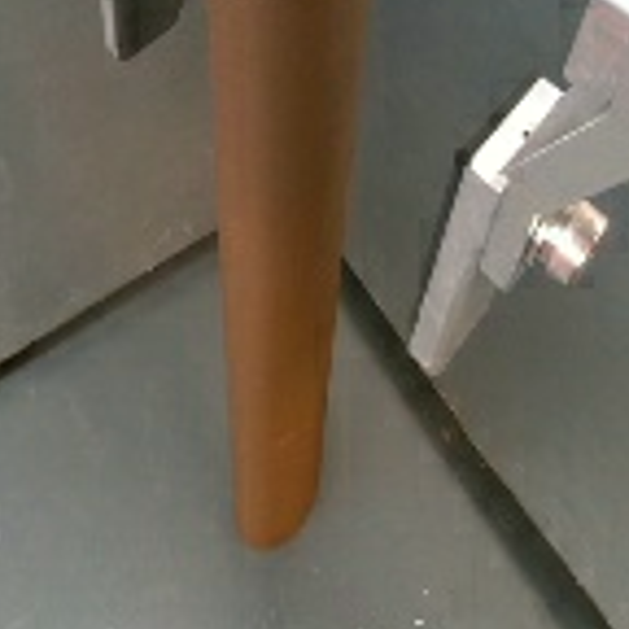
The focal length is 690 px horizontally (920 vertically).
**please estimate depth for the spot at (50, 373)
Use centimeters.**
Approx. 24.4 centimeters

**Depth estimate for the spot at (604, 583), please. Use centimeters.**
Approx. 20.6 centimeters

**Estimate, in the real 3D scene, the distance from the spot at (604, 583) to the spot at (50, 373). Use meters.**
Approx. 0.188 meters

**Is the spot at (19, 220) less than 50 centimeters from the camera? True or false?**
True

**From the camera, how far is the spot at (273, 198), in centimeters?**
Approx. 12.4 centimeters

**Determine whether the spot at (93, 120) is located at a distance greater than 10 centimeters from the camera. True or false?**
True

